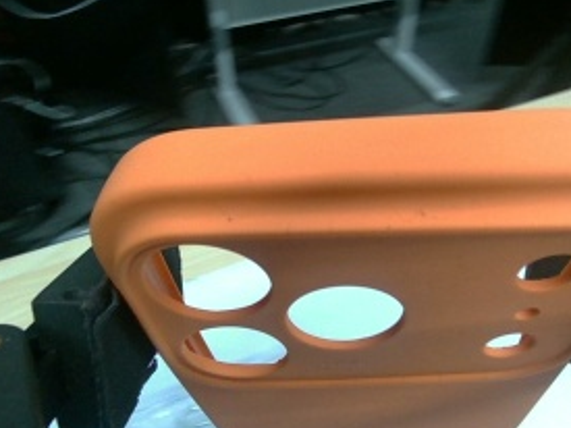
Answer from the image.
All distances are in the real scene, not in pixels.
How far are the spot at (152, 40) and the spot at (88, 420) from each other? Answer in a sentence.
It comes to 4.4 ft.

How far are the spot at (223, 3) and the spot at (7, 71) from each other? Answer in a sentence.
It comes to 2.2 ft.

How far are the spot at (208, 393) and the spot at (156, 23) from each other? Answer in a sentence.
It comes to 4.3 ft.

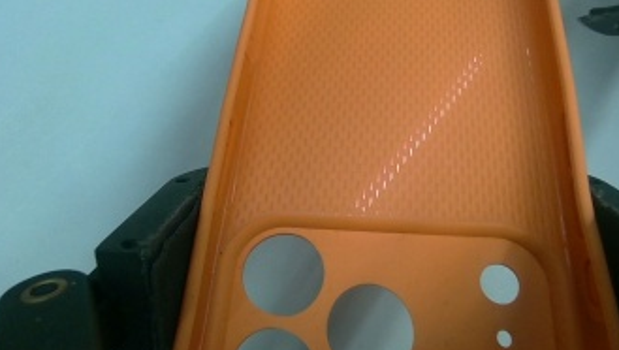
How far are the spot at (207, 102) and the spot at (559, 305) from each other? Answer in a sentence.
It comes to 0.5 ft.

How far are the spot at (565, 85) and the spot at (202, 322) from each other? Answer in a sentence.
It comes to 0.3 ft.

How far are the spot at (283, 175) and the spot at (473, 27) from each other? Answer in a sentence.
It comes to 0.2 ft.

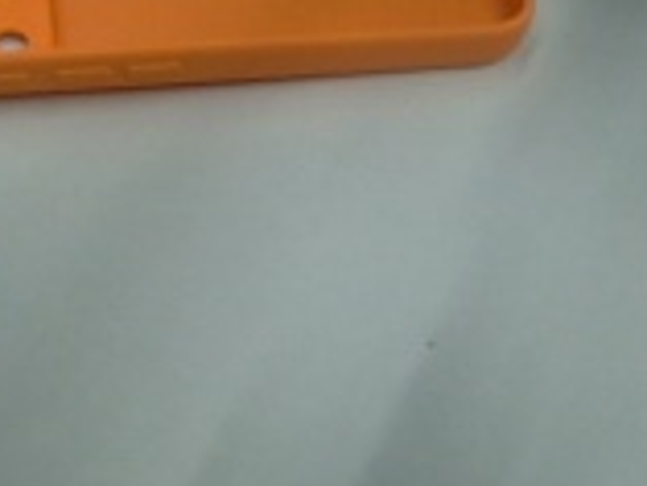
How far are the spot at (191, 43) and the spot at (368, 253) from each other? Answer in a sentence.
It comes to 0.2 ft.

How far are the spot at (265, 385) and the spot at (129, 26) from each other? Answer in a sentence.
It comes to 0.3 ft.

